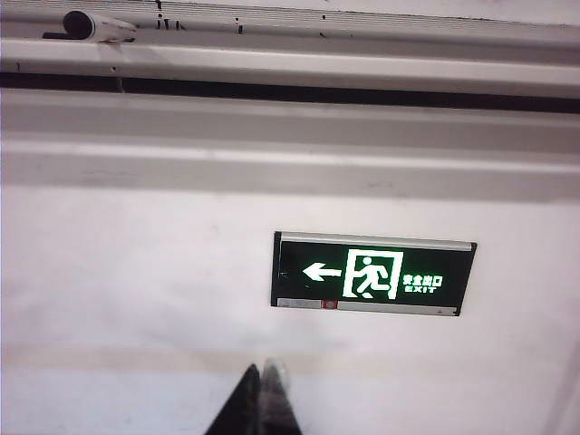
**What depth would a depth sensor at the camera report for point (275, 62), in inches? Answer in a sentence.**
Seen from the camera, point (275, 62) lies at a depth of 11.7in.

**Tell me if point (118, 34) is beyond 26in from the camera.**
no

**For this image, determine the depth of point (246, 217). (Unit: inches) Tell me briefly.**
The image puts point (246, 217) at a depth of 17.6in.

**Camera-to-point (451, 49) range, in inches? Tell me briefly.**
From the lens, point (451, 49) is about 13.8in away.

**Need depth of point (137, 68) from the camera. (Unit: inches) Tell me briefly.**
The distance from the camera to point (137, 68) is 11.9in.

**Can you tell how far point (93, 43) is from the camera, in inches? Tell me briefly.**
Point (93, 43) lies at roughly 11.2in from the camera.

**Point (545, 91) is how far from the camera, in inches? Tell me briefly.**
The distance from the camera to point (545, 91) is 12.8in.

**How far are point (137, 68) and point (275, 62) from each other, in inches? Tell me briefly.**
The distance of point (137, 68) from point (275, 62) is about 4.0in.

